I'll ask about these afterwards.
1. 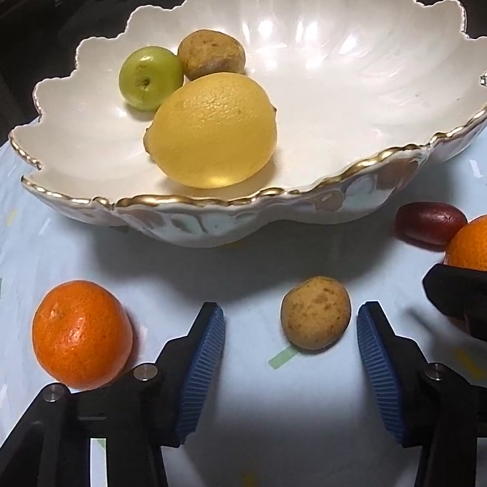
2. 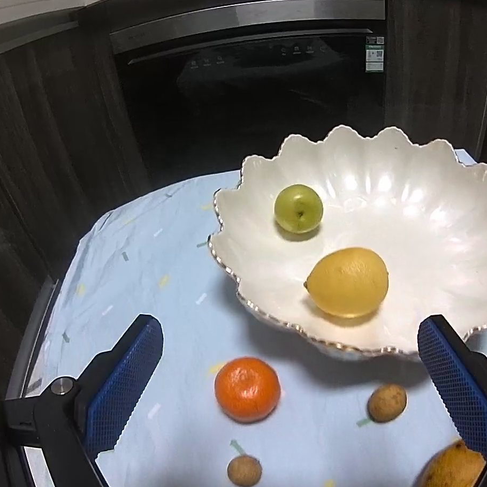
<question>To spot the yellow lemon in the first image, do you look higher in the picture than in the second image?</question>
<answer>yes</answer>
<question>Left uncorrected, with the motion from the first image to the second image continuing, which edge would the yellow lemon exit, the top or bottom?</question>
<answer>bottom</answer>
